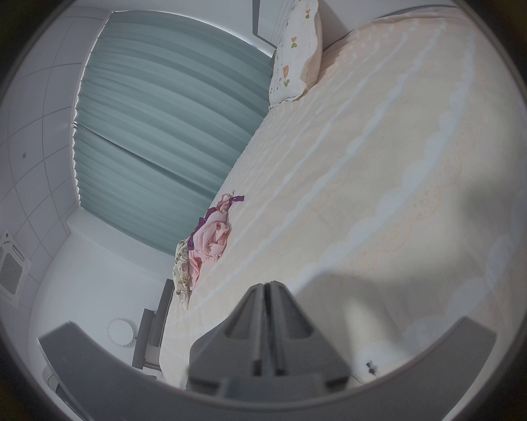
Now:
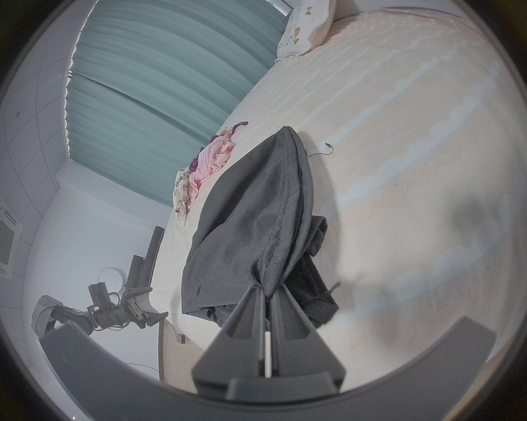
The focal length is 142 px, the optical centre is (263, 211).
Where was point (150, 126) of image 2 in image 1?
[155, 182]
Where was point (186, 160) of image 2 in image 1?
[194, 214]
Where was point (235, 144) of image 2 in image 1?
[231, 228]
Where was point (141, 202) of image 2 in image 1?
[151, 255]
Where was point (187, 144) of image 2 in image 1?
[192, 198]
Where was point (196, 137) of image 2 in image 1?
[200, 192]
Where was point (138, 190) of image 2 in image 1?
[148, 243]
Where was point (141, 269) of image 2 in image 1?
[152, 322]
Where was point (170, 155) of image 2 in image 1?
[177, 210]
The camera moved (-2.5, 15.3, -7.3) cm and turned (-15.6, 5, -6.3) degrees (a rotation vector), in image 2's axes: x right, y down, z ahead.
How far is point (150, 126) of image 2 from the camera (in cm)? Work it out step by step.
Same point in image 1: (155, 182)
Lens distortion: too large to triangulate
Estimated depth ~ 129.2 cm
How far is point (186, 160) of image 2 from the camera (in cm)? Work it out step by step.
Same point in image 1: (194, 214)
Lens distortion: too large to triangulate
Estimated depth ~ 177.8 cm
